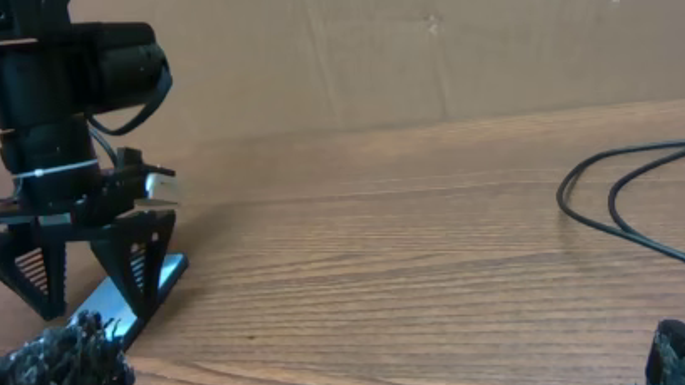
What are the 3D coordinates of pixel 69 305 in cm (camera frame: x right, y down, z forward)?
(-24.4, 10.0, 51.8)

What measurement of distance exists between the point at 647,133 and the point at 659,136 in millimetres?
13

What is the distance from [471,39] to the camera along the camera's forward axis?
0.582 m

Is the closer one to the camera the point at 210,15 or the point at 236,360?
the point at 236,360

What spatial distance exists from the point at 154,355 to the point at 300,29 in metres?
0.400

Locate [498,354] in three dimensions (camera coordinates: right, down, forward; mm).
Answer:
(93, 96, 325)

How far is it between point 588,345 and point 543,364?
0.095 ft

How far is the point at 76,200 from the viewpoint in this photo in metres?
0.399

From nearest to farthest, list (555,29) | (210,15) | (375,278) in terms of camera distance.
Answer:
(375,278)
(555,29)
(210,15)

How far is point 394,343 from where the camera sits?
35.9 centimetres

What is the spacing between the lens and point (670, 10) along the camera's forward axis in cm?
49.6

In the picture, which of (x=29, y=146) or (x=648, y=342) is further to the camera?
(x=29, y=146)

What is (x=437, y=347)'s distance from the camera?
344mm

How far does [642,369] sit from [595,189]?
0.603 ft

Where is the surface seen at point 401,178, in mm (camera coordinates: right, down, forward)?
(60, -15, 547)

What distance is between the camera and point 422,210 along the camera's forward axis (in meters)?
0.485

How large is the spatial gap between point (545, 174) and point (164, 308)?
34.6 cm

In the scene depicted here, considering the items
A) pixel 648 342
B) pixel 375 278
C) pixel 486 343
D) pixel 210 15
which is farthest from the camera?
pixel 210 15

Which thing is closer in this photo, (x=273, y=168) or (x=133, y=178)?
(x=133, y=178)

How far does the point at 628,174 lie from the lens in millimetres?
438

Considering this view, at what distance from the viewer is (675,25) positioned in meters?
0.502

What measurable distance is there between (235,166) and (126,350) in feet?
0.999

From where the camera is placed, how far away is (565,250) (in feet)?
1.260
